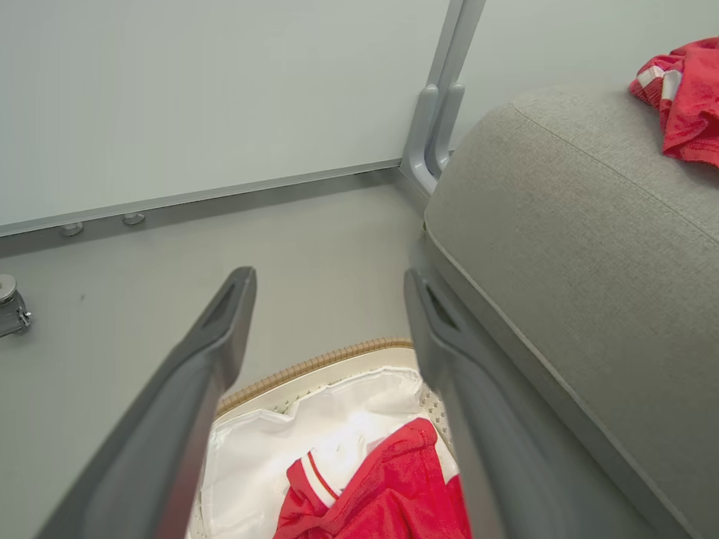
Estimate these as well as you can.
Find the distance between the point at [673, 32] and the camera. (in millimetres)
About 1015 millimetres.
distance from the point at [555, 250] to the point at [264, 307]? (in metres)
About 0.436 metres.
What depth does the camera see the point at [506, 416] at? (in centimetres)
About 7.7 centimetres.
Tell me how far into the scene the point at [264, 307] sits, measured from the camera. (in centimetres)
About 62.5 centimetres.
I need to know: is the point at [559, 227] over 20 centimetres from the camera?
Yes.
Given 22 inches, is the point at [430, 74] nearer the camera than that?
No.
